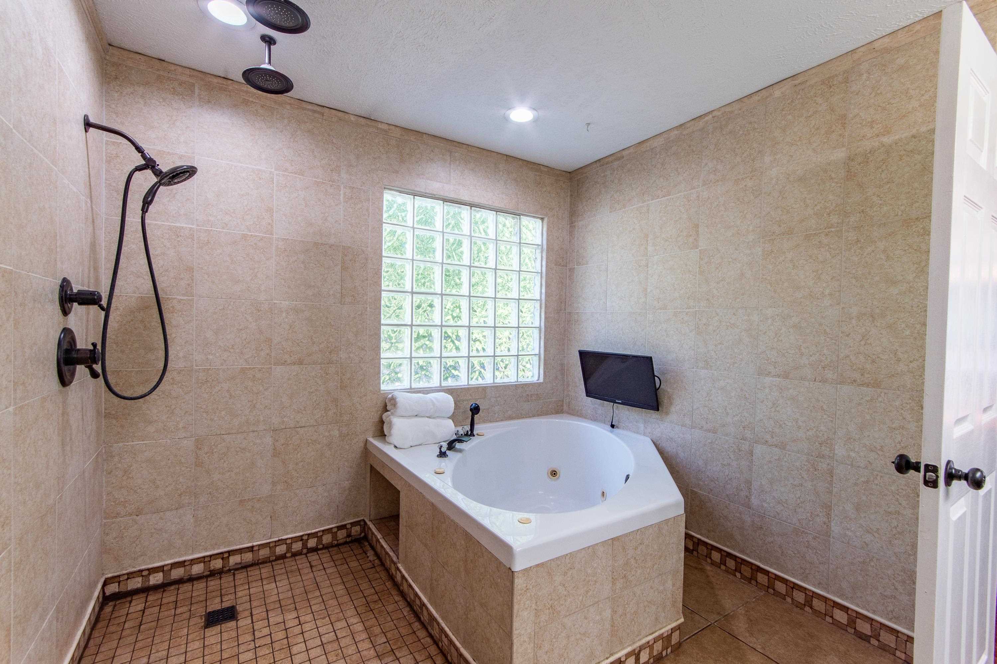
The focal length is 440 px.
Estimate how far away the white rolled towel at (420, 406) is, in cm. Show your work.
Edges: (386, 404), (454, 405)
Actual span ≈ 40.6 cm
Span in pixels = √((454 - 386)² + (405 - 404)²) = 68 px
Distance = focal length × actual span / span in pixels = 440 × 40.6 / 68 = 262.7 cm
